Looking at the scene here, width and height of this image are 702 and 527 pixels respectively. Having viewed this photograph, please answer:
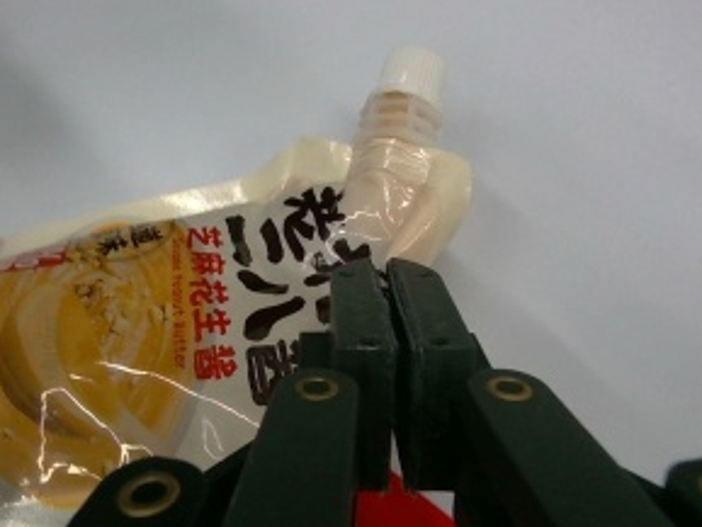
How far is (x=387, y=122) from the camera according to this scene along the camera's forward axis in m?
0.122

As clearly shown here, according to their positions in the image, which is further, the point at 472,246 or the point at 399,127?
the point at 472,246

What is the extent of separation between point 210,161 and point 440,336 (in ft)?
0.363

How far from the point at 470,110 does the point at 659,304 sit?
79mm

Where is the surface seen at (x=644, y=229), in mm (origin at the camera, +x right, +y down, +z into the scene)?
(81, -9, 147)

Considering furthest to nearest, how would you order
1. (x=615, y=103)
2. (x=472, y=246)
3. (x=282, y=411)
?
(x=615, y=103) > (x=472, y=246) > (x=282, y=411)

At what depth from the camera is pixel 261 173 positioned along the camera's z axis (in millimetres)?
151

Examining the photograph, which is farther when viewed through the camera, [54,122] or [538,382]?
[54,122]

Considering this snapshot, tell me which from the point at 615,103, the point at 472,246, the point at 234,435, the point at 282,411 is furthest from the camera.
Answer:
the point at 615,103

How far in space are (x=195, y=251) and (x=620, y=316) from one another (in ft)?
0.357

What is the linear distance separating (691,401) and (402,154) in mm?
90

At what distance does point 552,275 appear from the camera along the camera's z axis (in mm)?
142

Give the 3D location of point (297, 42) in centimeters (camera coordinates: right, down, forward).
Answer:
(-1.9, -7.8, 18.6)

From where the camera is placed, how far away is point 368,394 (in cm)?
7.7

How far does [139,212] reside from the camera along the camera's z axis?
0.152 metres

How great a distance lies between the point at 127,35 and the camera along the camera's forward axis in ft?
0.626

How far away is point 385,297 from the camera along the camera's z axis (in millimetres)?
96

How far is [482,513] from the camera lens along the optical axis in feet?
0.217

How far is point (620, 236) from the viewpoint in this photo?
147 mm

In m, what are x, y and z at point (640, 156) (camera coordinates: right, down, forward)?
(0.086, -0.032, 0.159)

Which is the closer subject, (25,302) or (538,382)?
(538,382)

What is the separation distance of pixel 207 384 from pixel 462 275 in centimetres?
7.2

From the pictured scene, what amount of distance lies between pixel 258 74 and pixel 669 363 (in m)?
0.149
